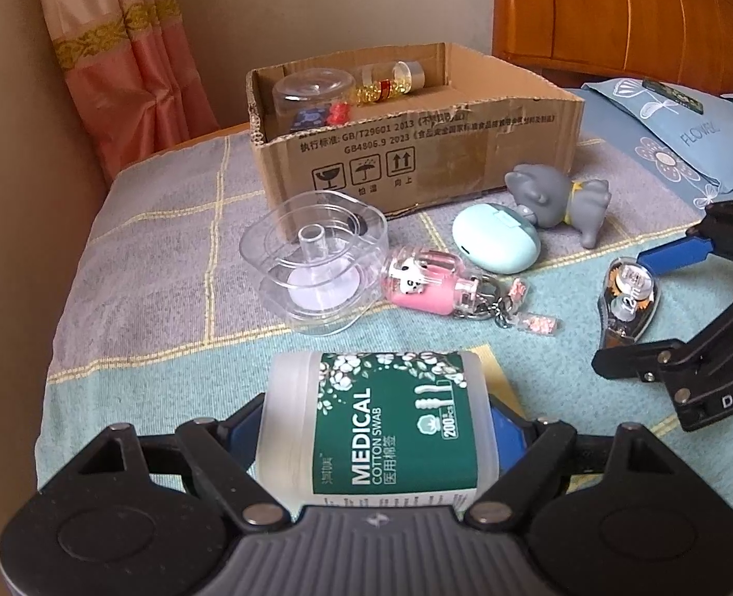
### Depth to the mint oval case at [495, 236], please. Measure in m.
0.222 meters

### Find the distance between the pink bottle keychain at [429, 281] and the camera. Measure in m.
0.198 meters

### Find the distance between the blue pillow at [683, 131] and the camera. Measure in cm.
52.6 centimeters

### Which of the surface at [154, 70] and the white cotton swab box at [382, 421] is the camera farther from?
the surface at [154, 70]

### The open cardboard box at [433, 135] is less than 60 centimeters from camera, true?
yes

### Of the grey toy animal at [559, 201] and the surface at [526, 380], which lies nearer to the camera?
the surface at [526, 380]

